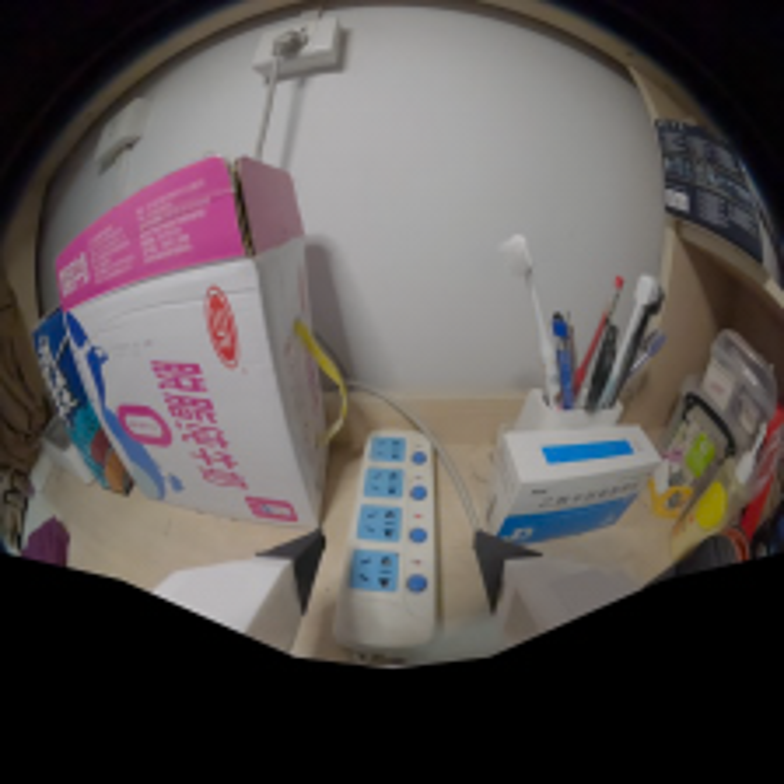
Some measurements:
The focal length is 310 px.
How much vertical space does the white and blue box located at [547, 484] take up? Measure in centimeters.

around 9.8 centimeters

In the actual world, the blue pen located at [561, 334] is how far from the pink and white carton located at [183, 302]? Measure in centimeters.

around 23.2 centimeters

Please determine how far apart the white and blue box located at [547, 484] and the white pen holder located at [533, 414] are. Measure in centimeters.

around 7.2 centimeters

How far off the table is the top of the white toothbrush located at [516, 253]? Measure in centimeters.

around 22.7 centimeters

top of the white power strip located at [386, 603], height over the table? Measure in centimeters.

around 3.5 centimeters

